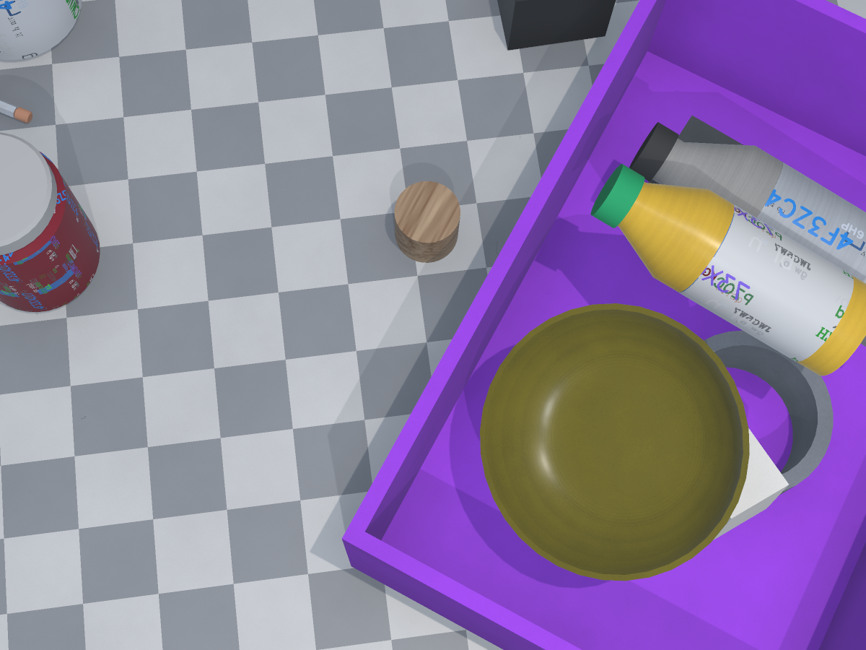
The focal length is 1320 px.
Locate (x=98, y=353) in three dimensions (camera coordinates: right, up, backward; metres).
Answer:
(-0.197, -0.017, -0.779)

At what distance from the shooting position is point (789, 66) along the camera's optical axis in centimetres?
77.8

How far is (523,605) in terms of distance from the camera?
2.426ft

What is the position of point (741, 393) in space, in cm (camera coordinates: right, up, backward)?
(18.2, -4.0, -77.7)

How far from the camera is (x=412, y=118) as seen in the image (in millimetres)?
826

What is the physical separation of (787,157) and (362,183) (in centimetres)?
26.4

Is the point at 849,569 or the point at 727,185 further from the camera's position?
the point at 849,569

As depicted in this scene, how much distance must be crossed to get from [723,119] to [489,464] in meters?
0.292

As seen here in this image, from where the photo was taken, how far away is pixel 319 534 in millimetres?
751

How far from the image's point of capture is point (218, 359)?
77.9 centimetres

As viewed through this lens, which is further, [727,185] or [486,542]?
[486,542]

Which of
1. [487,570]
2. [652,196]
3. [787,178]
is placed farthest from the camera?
[487,570]

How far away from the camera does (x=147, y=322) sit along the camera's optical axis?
0.785 meters

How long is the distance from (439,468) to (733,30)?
0.308 m

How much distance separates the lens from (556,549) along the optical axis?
0.669m

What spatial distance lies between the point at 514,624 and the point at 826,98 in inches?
14.85

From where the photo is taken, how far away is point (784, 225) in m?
0.693
